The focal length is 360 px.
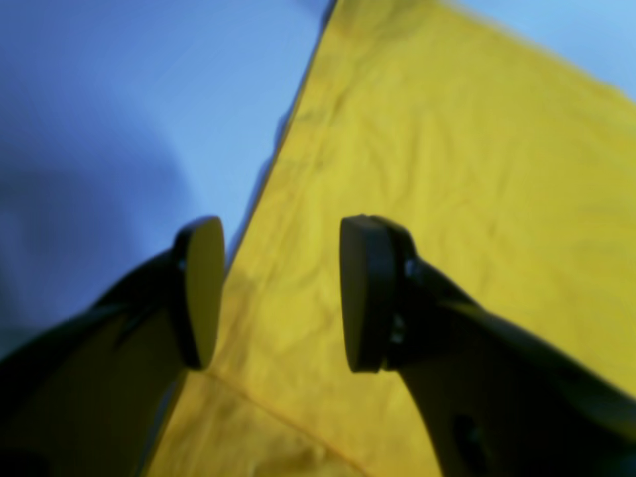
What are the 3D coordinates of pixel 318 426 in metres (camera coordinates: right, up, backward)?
(0.000, -0.095, -0.181)

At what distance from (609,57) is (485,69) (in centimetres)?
10.7

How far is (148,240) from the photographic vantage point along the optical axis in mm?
182

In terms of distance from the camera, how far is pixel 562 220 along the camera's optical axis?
0.236 m

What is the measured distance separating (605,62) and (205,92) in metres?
0.285

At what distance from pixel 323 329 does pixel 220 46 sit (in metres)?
0.177

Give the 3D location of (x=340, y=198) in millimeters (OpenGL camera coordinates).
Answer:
(12, 23, -208)

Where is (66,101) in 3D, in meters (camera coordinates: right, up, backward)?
(-0.140, 0.077, -0.189)

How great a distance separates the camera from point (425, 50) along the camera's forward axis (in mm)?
243

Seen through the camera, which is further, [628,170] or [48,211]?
[628,170]

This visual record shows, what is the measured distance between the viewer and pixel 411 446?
18.8cm

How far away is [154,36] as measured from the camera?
0.206m

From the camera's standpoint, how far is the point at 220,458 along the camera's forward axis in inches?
6.63

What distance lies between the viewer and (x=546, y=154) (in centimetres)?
24.5

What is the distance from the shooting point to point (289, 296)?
0.191 m

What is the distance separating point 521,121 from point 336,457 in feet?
0.763

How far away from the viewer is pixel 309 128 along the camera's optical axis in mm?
213

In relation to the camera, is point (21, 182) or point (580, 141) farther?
point (580, 141)

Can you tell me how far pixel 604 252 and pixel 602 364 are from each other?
2.68 inches

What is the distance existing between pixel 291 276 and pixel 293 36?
0.149 meters
